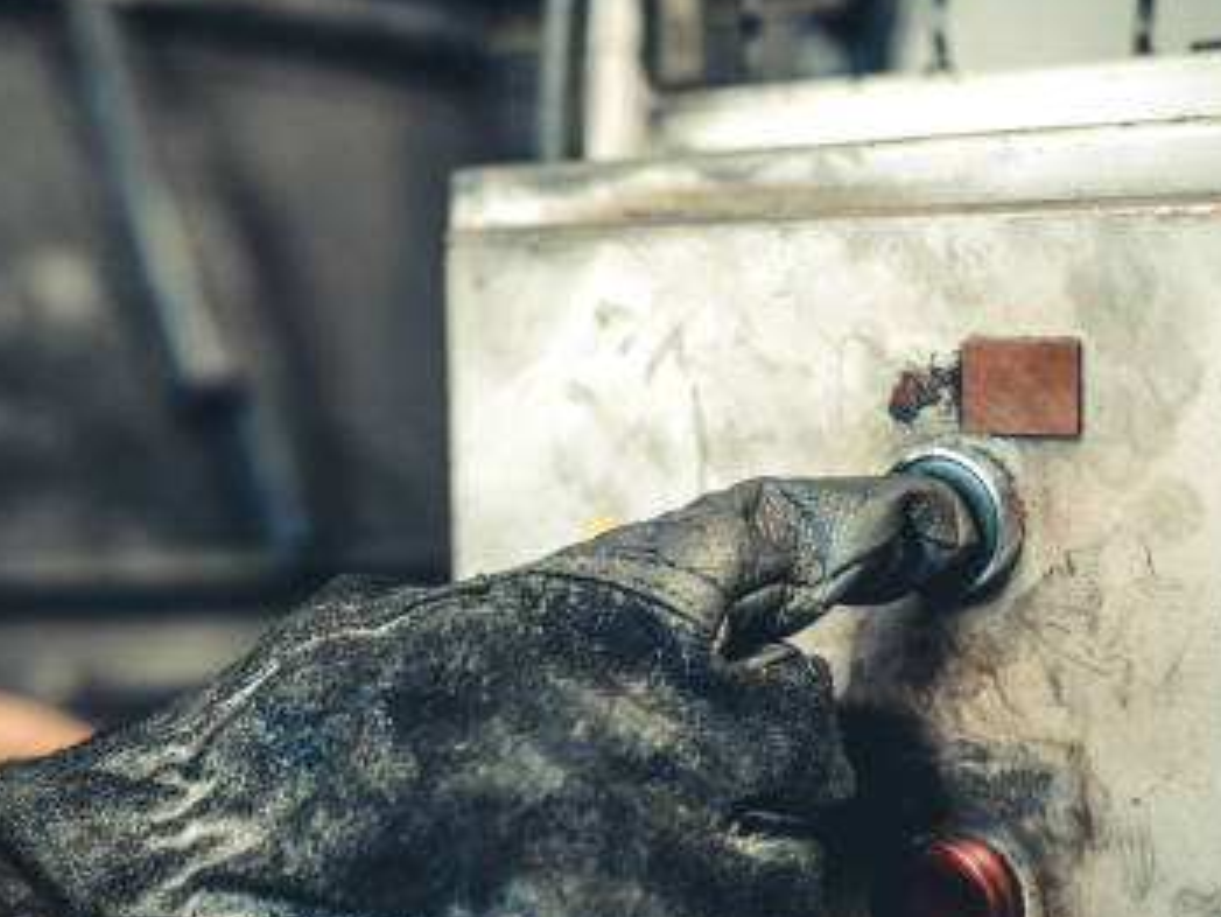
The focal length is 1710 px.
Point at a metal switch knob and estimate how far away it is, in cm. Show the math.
Location: (981, 505)
Endpoints: (946, 446), (1005, 572)
Span in the image = sqrt((1005 - 946)**2 + (572 - 446)**2) = 139 px
Physical span ~ 2.7 cm
Depth = focal length * physical span / span in the image = 1710 * 2.7 / 139 = 33.2 cm
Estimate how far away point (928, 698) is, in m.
0.35
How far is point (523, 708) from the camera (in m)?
0.31
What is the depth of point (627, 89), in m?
0.43
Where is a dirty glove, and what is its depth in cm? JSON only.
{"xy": [397, 876], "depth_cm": 30.4}
